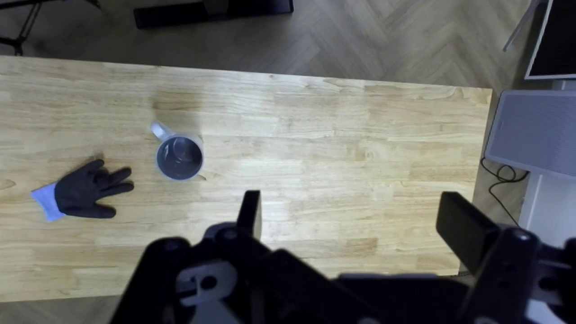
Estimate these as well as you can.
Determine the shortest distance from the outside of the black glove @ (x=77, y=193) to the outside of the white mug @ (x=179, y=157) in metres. ~0.087 m
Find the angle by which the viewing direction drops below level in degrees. ~73°
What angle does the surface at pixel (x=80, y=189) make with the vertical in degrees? ~87°
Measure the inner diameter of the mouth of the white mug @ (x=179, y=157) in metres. ~0.073 m
